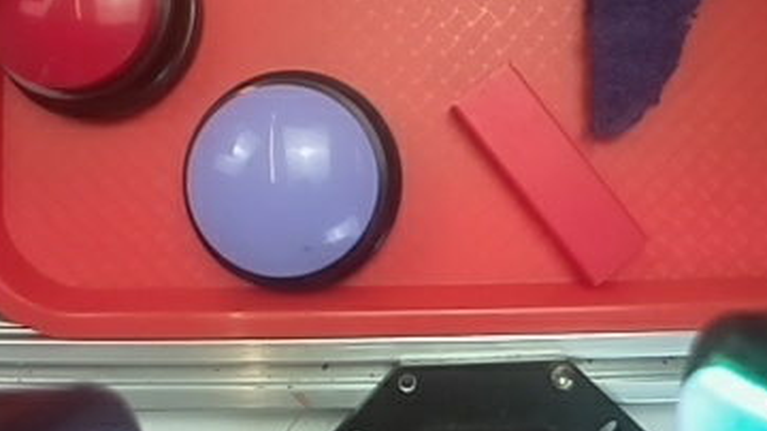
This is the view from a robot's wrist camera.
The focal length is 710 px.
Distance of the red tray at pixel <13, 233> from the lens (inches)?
Around 11.2 inches.
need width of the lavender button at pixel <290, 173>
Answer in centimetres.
Around 7.9 centimetres.
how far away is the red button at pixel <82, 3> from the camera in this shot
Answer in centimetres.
Around 25.2 centimetres.
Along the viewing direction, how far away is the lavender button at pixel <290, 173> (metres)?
Around 0.249 metres.
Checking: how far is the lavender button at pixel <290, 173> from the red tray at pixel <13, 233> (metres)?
Around 0.129 metres.
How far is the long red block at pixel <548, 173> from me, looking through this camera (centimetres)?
Around 27.1 centimetres.
